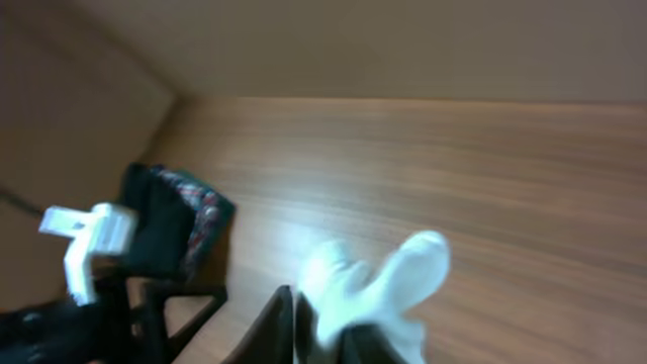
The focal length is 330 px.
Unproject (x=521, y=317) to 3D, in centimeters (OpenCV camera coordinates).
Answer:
(23.9, 16.3, 38.7)

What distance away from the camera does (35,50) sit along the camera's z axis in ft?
2.335

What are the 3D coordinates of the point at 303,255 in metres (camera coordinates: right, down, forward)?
(-0.028, 0.125, 0.552)

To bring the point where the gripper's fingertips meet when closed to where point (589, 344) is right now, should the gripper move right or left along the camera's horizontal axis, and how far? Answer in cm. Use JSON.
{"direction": "right", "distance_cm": 29.2}

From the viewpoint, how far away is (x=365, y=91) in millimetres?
629

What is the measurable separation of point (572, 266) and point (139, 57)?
979mm

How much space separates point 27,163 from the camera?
729mm

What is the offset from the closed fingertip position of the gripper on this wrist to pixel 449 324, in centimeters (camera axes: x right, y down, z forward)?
(16.5, 14.8, 32.1)

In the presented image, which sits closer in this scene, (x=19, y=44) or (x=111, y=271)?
(x=111, y=271)

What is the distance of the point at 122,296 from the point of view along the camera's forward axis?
296mm

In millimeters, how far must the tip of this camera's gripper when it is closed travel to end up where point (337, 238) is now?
450

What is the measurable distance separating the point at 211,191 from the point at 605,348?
624 mm

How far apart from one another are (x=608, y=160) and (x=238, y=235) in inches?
23.18

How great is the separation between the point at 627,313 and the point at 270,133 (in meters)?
0.630

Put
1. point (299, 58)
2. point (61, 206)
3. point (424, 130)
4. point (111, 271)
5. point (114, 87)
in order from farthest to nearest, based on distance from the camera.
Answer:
point (114, 87) → point (61, 206) → point (299, 58) → point (424, 130) → point (111, 271)

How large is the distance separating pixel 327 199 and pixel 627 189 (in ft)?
1.345

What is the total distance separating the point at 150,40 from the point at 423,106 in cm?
61.8

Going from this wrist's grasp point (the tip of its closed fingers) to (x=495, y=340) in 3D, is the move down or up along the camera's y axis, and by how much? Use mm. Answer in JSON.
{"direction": "down", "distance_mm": 155}

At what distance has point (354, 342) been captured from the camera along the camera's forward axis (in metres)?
0.061

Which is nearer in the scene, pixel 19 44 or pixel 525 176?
pixel 525 176

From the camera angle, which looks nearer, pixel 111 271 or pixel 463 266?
pixel 111 271

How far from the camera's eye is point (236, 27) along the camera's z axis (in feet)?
1.931

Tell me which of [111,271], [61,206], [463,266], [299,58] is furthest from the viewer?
[61,206]

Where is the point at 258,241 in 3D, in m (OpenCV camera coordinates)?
(-0.115, 0.111, 0.605)

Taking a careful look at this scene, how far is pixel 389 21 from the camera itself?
17.89 inches

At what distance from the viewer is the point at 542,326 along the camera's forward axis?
37.5 cm

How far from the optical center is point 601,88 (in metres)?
0.435
